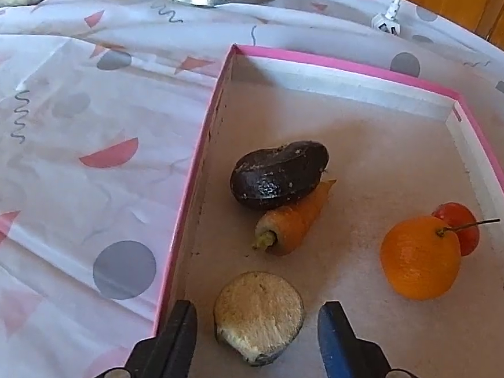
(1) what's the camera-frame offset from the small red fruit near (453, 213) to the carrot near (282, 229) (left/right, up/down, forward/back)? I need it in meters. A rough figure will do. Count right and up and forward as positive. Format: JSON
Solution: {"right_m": -0.09, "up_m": -0.01, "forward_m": -0.01}
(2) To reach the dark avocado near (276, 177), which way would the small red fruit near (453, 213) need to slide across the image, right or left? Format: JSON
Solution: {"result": "left"}
